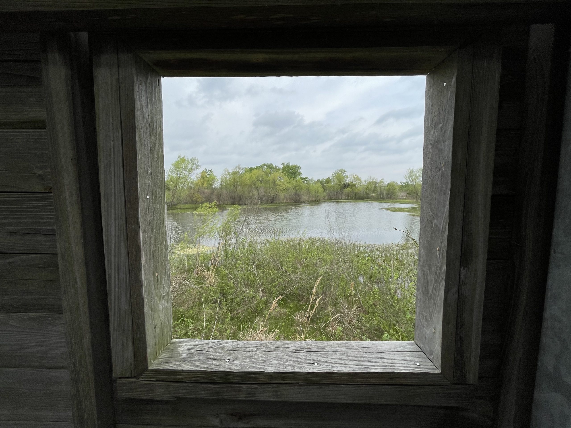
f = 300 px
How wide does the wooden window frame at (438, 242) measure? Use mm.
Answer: About 685 mm across.
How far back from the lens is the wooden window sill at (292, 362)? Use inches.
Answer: Approximately 22.3 in.
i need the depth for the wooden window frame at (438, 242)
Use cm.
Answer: Depth: 54.3 cm.
